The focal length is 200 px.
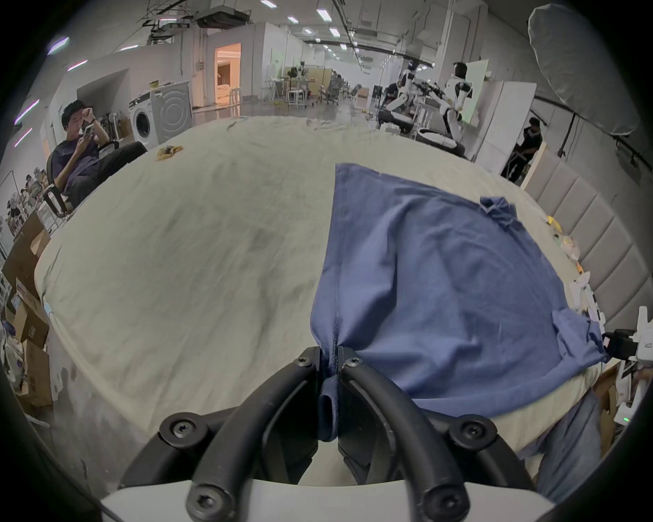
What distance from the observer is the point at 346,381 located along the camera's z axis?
0.255ft

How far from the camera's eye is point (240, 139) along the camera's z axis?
1.706 ft

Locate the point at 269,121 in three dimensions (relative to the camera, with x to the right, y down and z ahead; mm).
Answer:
(-260, -633, 733)

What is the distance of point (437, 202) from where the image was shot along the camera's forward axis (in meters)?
0.375

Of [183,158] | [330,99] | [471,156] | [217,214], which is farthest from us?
[330,99]

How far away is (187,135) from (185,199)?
635 millimetres

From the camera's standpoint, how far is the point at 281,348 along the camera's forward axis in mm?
164

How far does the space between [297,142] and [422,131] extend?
2.824 meters

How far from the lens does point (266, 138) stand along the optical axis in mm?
540

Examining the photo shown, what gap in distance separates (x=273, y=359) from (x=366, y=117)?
522.9 cm

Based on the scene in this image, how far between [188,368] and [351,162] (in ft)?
1.636

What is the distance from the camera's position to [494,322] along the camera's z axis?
195 mm

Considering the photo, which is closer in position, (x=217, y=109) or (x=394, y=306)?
(x=394, y=306)

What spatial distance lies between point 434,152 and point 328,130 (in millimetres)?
497

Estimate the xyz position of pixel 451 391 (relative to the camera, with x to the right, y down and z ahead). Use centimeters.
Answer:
(11.6, 12.1, 13.4)

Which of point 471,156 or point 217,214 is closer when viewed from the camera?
point 217,214

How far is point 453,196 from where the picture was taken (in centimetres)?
40.8

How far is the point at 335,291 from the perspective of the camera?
0.200 metres

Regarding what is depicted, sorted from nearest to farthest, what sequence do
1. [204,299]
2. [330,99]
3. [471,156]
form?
[204,299]
[471,156]
[330,99]

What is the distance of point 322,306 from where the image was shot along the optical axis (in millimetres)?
186

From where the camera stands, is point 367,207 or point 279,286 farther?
point 367,207

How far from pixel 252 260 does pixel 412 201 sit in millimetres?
296

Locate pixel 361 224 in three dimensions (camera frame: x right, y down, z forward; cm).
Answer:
(4.9, -5.2, 27.8)
